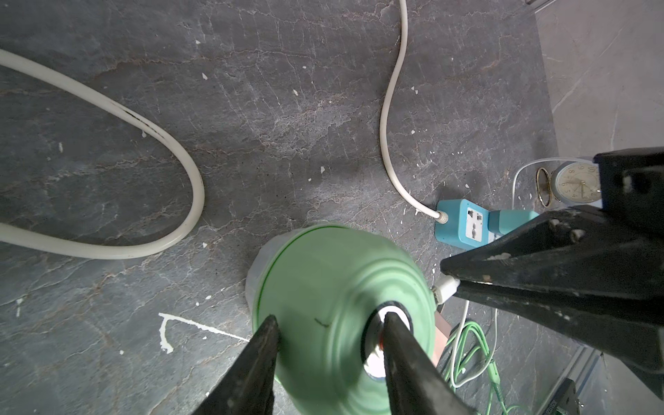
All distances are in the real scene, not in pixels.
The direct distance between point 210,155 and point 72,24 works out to 10.1 cm.
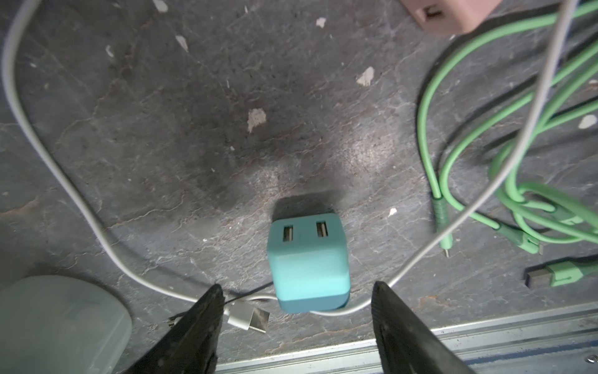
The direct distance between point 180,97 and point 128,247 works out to 9.8 cm.
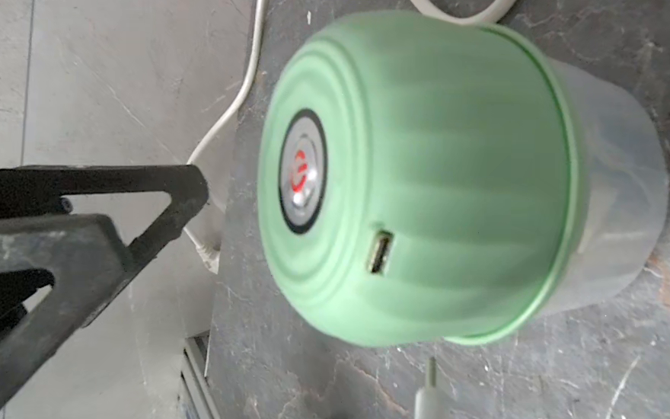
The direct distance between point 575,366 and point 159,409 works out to 64.9 cm.
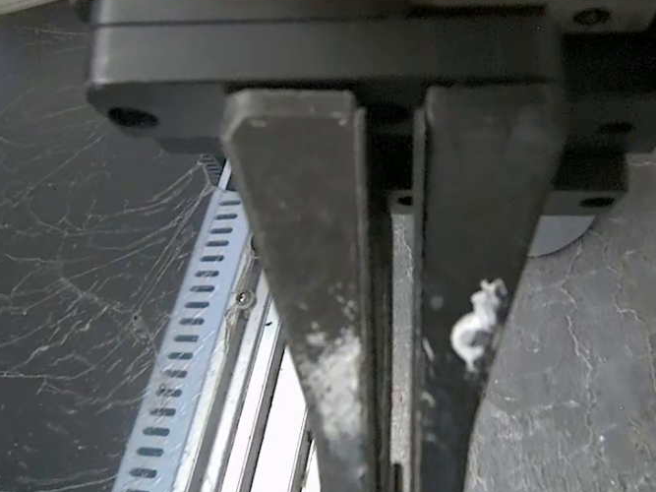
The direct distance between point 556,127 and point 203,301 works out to 36.7 cm.
